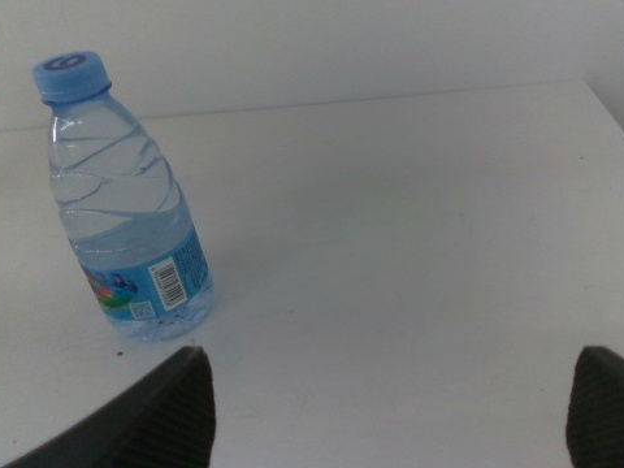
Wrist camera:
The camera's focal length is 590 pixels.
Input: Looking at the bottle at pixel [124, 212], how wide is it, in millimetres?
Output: about 60 mm
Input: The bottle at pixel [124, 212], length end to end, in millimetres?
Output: about 165 mm
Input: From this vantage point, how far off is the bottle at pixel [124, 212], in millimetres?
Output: about 305 mm
